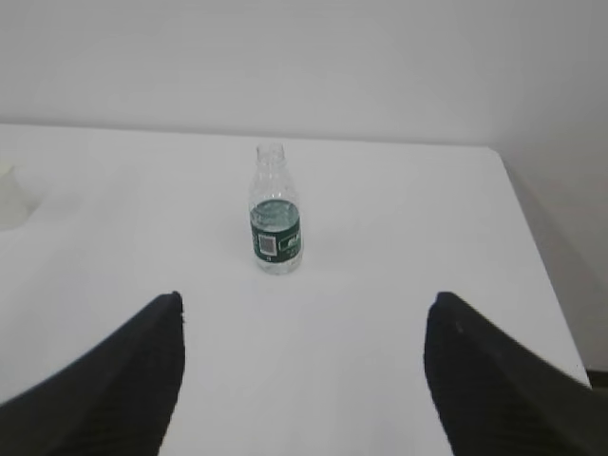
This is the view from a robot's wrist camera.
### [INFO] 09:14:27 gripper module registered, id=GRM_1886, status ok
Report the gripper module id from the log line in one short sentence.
The gripper module id is GRM_1886.

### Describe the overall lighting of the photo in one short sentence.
The scene is brightly and fairly evenly lit.

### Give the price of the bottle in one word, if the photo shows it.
Unknown

### What's the z-distance of the cup at (12,202) from the camera?
roughly 24.7 inches

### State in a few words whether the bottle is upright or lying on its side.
Standing upright

